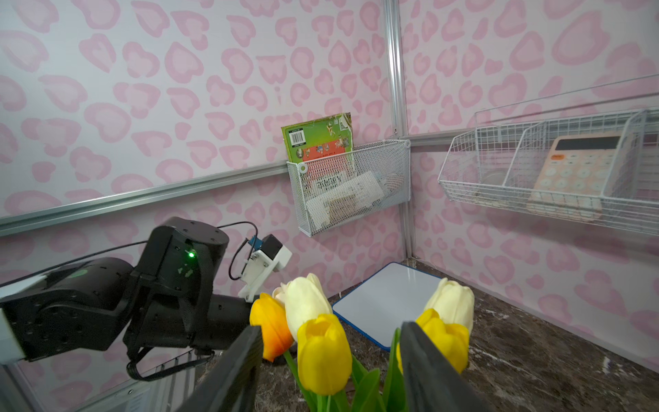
* **approach-axis distance from the fingertips to the yellow tulip at x=323, y=348 (centimetres):** 2.0
* **left-right and up-down from the gripper axis to the yellow tulip at x=323, y=348 (centimetres; positive means left and up):** 0.3, -3.6
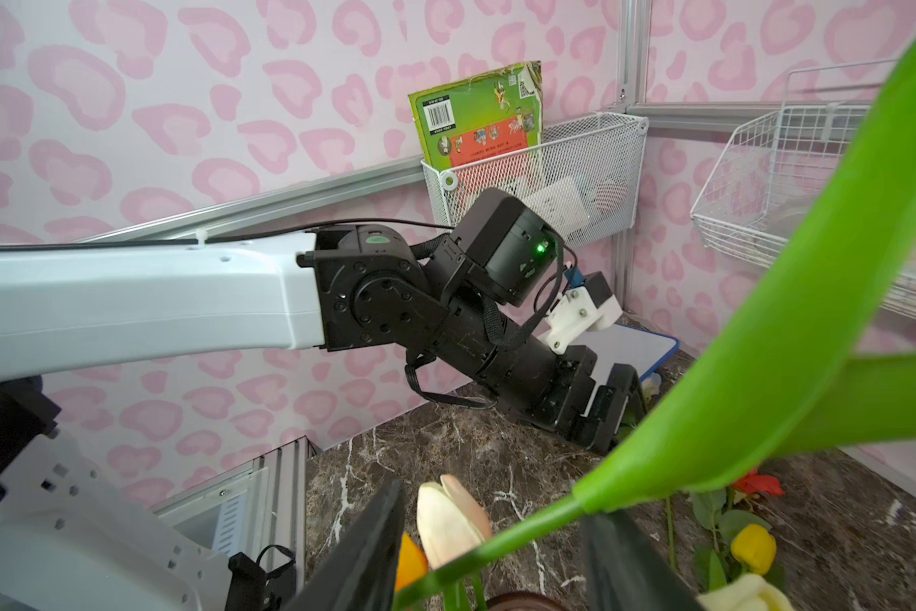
* **approach-axis distance from the fingertips to the yellow tulip at x=754, y=544 (centimetres):** 16.2
* **left-right and up-down from the gripper axis to the yellow tulip at x=754, y=544 (centimetres; count left and up as positive):** -28.9, -28.9
